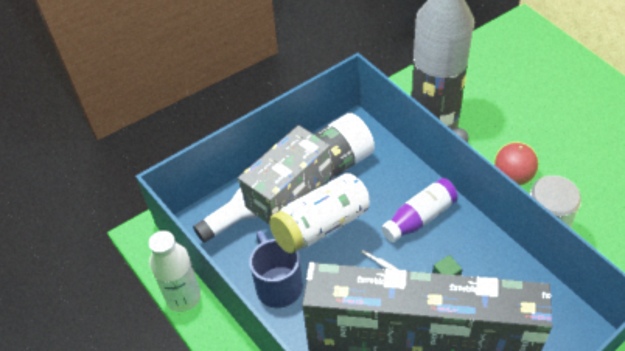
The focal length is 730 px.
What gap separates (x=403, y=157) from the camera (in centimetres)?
120.6

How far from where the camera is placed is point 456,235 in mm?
1105

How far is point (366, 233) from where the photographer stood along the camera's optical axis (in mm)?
1117

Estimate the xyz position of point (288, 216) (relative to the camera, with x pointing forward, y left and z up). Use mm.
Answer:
(982, 30, -55)

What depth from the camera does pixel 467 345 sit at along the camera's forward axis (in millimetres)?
847

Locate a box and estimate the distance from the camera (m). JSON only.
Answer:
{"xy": [425, 328], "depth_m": 0.827}

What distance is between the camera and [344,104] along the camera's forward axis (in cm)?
125.9

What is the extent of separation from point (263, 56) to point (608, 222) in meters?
1.745

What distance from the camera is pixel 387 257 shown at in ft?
3.572

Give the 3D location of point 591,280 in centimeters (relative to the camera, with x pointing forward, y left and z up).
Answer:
(97.7, -39.1, -14.9)

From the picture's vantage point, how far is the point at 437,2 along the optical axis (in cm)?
103.0

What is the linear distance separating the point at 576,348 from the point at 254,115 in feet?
1.914

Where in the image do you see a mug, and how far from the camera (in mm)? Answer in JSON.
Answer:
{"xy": [272, 267], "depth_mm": 1082}

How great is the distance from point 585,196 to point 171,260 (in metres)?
0.648

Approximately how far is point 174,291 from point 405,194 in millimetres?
379

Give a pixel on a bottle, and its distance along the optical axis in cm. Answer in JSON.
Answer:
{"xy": [442, 50], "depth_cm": 106.2}

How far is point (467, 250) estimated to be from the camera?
42.77 inches
